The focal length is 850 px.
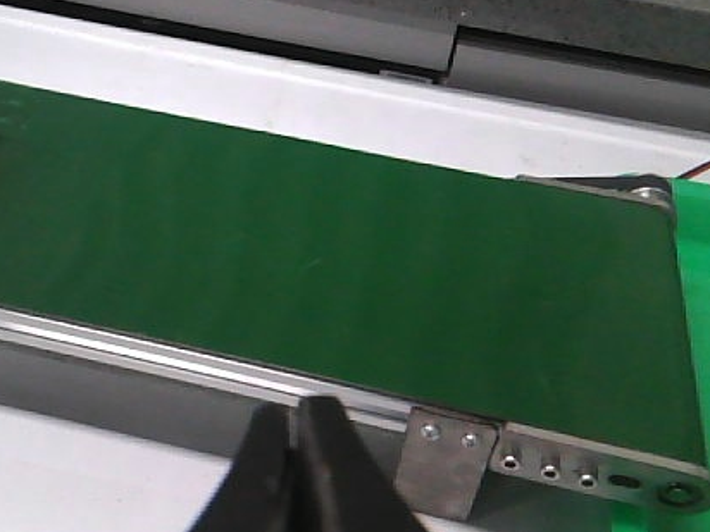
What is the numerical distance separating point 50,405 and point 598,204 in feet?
0.909

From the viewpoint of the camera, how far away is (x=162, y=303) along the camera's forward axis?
34.7cm

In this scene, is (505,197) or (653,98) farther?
(653,98)

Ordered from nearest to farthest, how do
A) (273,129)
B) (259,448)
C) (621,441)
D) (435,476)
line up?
(259,448), (621,441), (435,476), (273,129)

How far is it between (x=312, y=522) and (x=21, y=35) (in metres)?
0.594

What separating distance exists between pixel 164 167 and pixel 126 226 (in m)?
0.044

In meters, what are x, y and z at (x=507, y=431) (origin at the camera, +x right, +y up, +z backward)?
(0.057, -0.062, -0.328)

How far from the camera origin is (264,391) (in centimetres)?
33.7

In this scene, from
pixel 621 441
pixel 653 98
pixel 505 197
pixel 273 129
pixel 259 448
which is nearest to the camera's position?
pixel 259 448

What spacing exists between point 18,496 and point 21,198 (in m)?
0.131

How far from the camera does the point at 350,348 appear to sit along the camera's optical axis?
1.131 ft

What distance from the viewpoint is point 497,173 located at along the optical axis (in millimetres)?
548

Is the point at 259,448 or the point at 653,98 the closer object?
the point at 259,448

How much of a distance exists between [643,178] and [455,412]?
186 mm

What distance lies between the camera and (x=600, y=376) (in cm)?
35.0

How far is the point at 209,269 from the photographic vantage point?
1.194 feet

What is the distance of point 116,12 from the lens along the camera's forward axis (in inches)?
24.01

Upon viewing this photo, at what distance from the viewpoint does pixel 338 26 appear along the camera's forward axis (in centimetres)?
59.5

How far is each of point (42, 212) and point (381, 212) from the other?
0.514 ft

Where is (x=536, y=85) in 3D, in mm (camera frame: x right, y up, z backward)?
(127, 127, -604)

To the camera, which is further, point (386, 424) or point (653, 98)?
point (653, 98)

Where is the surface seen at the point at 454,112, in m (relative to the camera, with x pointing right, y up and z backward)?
(0.068, 0.106, -0.590)

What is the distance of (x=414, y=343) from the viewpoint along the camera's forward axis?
0.350 m
